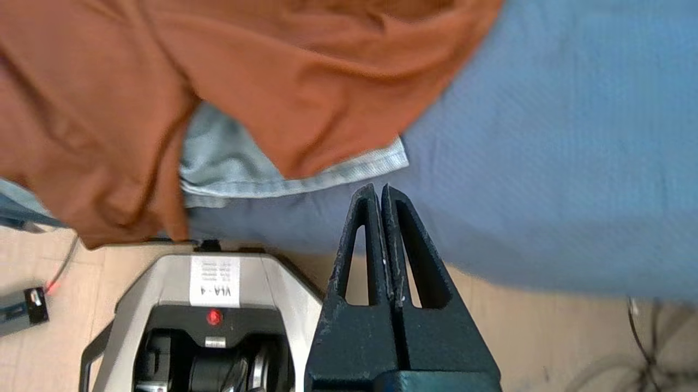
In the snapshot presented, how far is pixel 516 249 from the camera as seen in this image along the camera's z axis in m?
0.358

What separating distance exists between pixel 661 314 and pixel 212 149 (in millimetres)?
1236

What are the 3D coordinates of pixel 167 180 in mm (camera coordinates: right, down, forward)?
(-190, -17, 362)

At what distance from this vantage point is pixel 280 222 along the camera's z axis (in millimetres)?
409

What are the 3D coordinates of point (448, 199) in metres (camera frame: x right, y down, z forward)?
(0.100, 0.002, 0.360)

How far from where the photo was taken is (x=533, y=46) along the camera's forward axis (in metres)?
0.341

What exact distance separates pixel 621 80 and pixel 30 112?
0.591m

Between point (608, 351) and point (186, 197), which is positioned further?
point (608, 351)

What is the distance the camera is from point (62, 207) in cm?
36.9

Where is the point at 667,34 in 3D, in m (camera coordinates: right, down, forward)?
(0.299, -0.155, 0.329)

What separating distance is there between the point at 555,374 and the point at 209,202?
3.470 feet

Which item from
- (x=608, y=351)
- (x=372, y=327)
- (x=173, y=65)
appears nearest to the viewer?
(x=372, y=327)

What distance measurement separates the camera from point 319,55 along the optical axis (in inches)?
12.79

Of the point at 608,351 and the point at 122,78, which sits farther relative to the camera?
the point at 608,351

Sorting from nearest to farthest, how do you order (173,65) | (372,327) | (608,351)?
(372,327), (173,65), (608,351)

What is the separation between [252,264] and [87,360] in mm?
409

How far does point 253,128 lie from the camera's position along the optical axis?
0.323 meters

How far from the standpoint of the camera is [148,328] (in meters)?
0.750

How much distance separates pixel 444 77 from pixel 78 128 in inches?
14.68

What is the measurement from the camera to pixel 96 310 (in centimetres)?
102.2

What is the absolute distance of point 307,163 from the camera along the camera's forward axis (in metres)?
0.342

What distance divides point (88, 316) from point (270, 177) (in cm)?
101.3

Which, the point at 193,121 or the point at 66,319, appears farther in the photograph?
the point at 66,319
